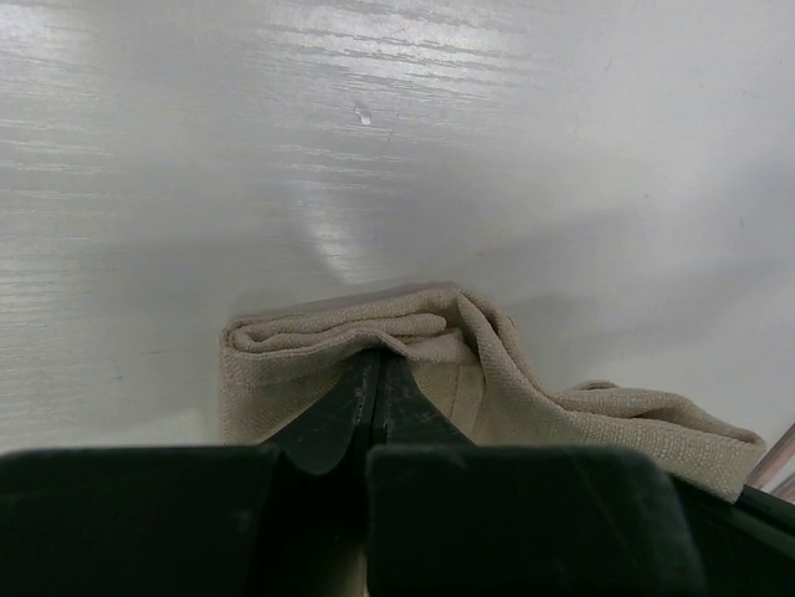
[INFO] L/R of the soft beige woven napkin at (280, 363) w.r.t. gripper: left
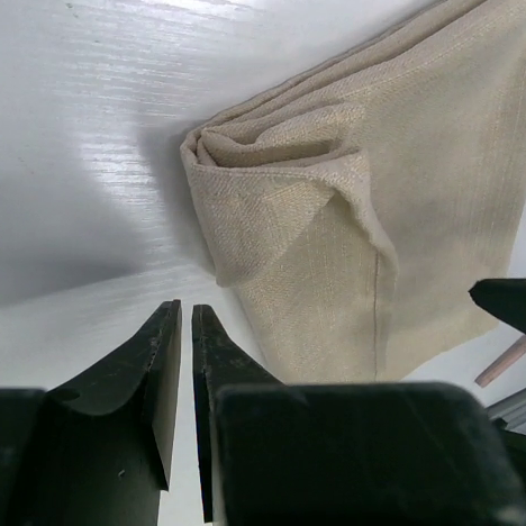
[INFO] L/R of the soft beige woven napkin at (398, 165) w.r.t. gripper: right
